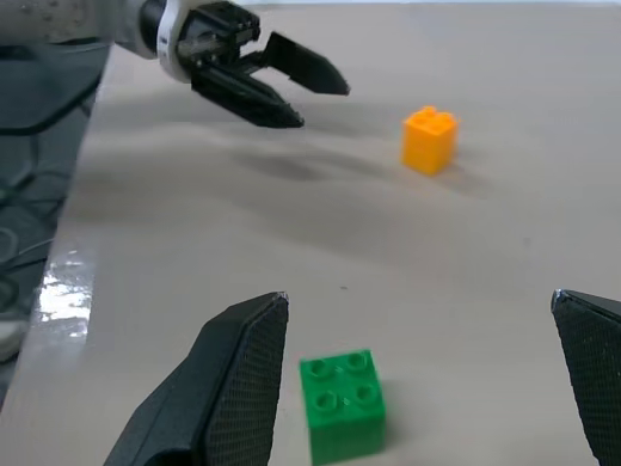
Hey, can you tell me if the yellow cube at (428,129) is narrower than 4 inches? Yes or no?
Yes.

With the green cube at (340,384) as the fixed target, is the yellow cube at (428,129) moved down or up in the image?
down

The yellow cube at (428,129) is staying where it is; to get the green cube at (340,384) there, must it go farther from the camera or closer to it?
farther

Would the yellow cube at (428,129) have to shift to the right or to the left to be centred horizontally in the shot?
left

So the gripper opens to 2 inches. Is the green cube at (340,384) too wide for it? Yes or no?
No.

